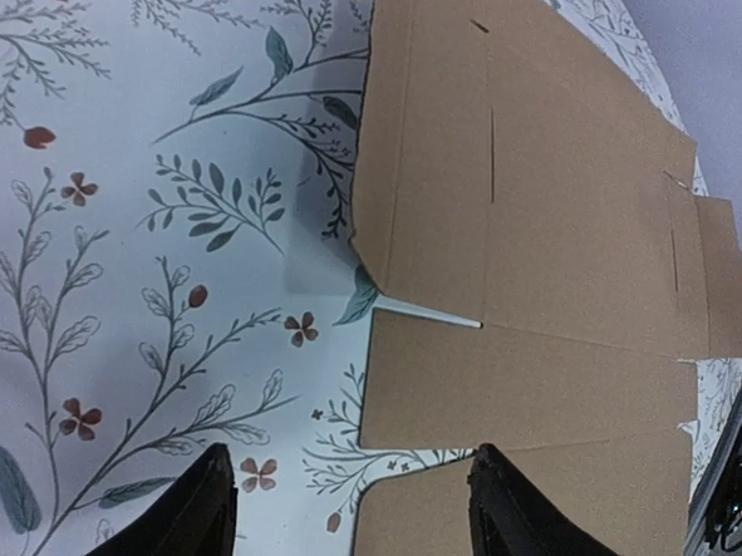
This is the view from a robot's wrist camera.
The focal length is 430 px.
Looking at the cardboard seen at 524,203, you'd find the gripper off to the left in this shot.
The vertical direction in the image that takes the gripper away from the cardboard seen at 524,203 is down.
